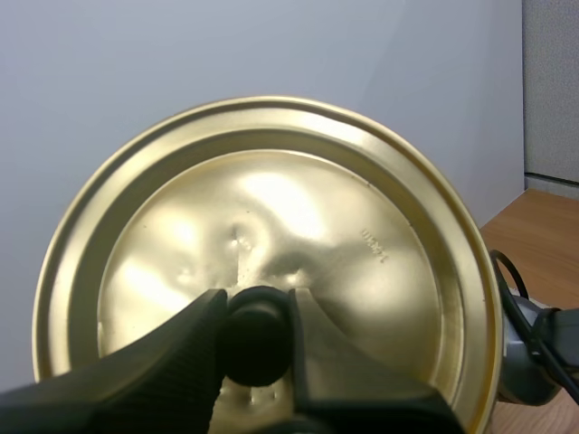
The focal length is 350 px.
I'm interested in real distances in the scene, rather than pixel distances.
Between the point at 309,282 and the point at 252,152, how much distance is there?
57mm

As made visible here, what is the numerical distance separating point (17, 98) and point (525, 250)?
2.462 feet

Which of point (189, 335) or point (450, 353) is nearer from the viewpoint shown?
point (189, 335)

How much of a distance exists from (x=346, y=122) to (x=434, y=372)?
10.1 centimetres

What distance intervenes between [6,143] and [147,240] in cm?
24.7

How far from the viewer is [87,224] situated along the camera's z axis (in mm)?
137

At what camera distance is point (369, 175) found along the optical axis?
139mm

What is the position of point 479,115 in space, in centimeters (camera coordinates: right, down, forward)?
(32.0, -17.5, 60.7)

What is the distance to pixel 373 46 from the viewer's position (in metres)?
0.45

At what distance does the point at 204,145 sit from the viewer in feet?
0.46

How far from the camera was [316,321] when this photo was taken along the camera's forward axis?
94mm

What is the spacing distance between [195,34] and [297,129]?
26.7 centimetres

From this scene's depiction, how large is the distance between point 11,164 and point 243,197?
27.6 cm

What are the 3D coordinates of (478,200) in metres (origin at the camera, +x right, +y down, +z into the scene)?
(0.356, -0.031, 0.684)

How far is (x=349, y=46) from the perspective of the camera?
0.44m

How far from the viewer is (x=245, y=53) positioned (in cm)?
37.2

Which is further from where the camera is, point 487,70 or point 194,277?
point 487,70

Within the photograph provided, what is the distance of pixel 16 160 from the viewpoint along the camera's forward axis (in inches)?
11.82

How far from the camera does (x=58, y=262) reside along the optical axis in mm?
136

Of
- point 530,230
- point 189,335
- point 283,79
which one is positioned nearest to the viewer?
point 189,335

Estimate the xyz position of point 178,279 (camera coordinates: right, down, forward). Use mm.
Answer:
(-46, 25, 139)

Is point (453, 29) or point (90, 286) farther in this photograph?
point (453, 29)

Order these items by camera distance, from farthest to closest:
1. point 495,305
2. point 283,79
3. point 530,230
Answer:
1. point 530,230
2. point 283,79
3. point 495,305
